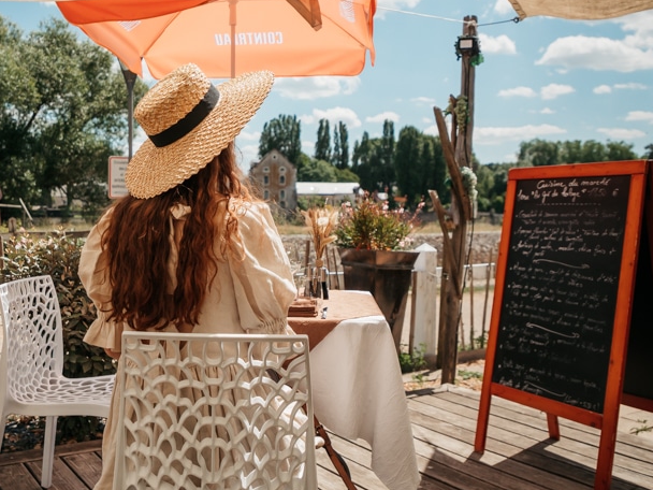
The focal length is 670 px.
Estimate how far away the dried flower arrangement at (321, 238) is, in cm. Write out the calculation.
Edges: (310, 208), (324, 266)
Real span ≈ 25.6 cm
Span in the image = √((324 − 310)² + (266 − 208)²) = 60 px
Distance = focal length × real span / span in the image = 670 × 25.6 / 60 = 285.9 cm
